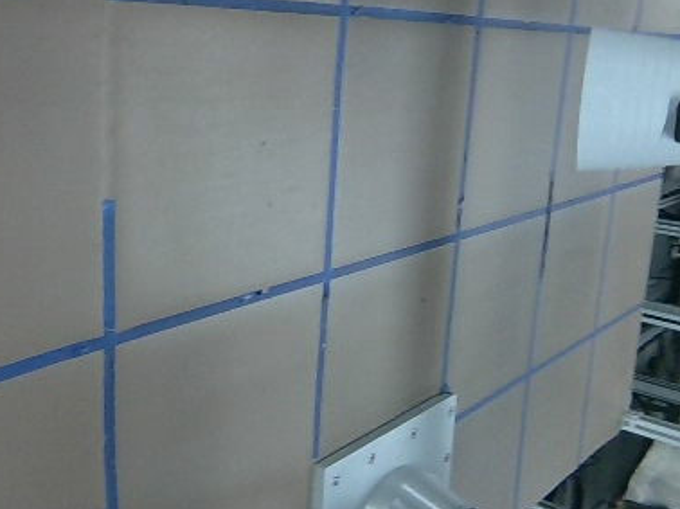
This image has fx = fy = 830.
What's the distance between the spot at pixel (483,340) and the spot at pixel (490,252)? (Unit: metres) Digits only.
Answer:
0.115
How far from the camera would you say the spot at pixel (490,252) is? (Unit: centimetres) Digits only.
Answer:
103.6
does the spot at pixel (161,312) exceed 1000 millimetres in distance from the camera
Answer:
no
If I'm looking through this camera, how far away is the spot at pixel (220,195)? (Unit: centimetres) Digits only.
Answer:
64.8
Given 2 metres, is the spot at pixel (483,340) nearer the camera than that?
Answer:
yes
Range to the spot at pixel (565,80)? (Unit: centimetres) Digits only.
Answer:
110.8
